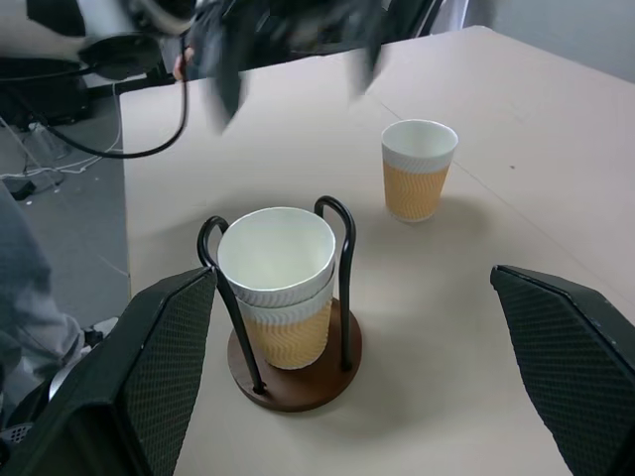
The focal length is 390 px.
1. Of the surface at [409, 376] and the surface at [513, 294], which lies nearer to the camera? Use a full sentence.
Between the surface at [513, 294] and the surface at [409, 376], the nearer to the camera turns out to be the surface at [513, 294].
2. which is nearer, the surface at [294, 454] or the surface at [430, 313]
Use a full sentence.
Of the surface at [430, 313] and the surface at [294, 454], the one nearer the lens is the surface at [294, 454].
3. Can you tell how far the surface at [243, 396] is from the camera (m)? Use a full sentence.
From where the picture was taken, the surface at [243, 396] is about 0.284 m away.
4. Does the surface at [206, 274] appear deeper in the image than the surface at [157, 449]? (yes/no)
Yes
